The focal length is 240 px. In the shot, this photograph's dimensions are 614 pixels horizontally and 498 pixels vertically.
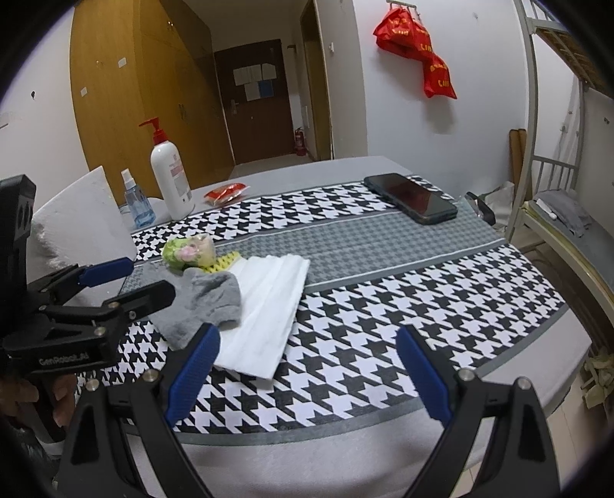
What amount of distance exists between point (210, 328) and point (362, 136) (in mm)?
1441

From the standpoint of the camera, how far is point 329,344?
0.169 m

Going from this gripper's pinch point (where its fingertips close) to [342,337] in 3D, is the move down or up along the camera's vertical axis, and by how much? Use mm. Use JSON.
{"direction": "down", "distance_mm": 22}

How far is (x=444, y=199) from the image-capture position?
0.303 m

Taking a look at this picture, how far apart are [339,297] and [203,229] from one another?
246 mm

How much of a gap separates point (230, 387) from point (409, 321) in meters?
0.147

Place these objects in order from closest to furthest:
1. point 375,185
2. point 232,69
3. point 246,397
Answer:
1. point 246,397
2. point 375,185
3. point 232,69

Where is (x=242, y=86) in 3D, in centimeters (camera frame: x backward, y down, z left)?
(-280.1, -270.6, 100.5)

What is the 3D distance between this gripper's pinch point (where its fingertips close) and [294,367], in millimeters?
50

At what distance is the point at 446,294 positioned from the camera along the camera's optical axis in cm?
18.8

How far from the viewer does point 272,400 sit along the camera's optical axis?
0.454ft

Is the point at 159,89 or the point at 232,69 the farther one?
the point at 232,69

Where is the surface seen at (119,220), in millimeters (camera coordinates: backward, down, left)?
(-271, -62, 288)

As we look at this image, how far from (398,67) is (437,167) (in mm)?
716

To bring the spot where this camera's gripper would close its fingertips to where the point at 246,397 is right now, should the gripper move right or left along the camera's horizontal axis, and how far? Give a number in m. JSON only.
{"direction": "left", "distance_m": 0.044}

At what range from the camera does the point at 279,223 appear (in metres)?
0.319

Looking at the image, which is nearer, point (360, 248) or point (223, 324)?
point (223, 324)

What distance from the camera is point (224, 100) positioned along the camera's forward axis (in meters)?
2.887

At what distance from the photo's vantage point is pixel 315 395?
0.139m

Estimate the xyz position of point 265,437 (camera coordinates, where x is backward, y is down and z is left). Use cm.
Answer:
(-11.7, 11.2, 2.7)

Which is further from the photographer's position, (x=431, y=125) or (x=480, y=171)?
(x=480, y=171)

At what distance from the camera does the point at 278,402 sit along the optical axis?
0.447 feet

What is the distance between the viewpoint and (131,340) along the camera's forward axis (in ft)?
0.600

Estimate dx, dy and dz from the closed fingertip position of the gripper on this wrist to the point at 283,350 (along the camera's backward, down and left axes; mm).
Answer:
(-27, 26, 18)

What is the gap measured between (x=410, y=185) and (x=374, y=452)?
1.203ft

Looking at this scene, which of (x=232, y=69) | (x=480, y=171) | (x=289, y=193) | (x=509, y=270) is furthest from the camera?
(x=232, y=69)

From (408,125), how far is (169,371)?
1512 millimetres
